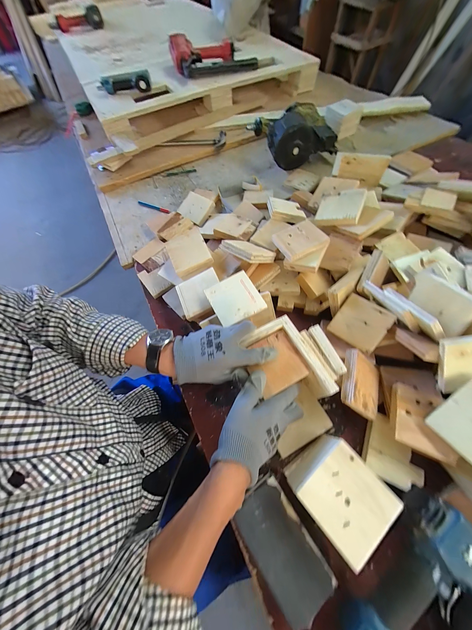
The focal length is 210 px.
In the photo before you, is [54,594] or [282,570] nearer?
[54,594]

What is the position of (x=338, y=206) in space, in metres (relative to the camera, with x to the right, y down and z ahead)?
(0.240, -0.256, 0.491)

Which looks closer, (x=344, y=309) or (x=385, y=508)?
(x=385, y=508)

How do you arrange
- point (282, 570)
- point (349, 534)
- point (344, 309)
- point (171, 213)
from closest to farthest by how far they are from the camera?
point (349, 534), point (282, 570), point (344, 309), point (171, 213)

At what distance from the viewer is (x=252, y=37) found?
95.2cm

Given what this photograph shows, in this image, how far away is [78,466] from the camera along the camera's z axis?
0.700 ft

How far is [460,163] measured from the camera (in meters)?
0.71

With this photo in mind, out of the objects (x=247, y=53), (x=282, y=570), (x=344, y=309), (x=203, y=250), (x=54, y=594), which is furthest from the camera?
(x=247, y=53)

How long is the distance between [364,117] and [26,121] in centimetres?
248.1

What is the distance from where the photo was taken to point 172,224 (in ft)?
1.90

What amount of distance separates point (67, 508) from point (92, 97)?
45.64 inches

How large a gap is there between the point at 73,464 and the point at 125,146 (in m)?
0.87

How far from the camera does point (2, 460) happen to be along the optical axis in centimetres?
16.5

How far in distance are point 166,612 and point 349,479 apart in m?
0.23

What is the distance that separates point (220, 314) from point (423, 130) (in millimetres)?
1056

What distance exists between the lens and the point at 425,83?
4.910 feet

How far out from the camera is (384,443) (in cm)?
34.1

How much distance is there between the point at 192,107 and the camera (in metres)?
0.83

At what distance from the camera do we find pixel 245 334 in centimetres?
33.3

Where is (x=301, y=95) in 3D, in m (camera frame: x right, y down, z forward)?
(0.299, -1.001, 0.952)

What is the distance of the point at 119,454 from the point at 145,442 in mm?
127

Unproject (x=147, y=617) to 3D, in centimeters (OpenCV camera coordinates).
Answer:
(-7.7, 26.3, 18.2)

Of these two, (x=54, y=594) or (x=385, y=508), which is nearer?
(x=54, y=594)
